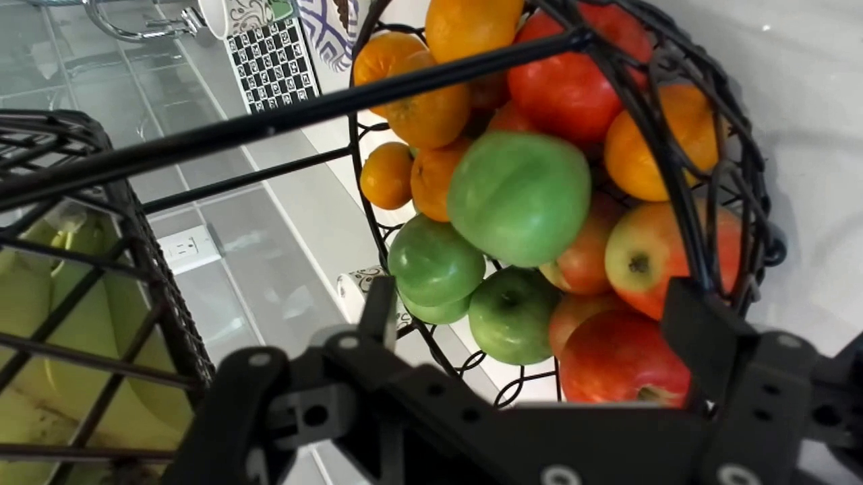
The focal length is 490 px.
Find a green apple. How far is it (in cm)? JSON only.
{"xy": [520, 186], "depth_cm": 23.0}
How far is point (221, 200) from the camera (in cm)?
77.1
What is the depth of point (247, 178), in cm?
34.9
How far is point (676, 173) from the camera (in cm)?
16.6
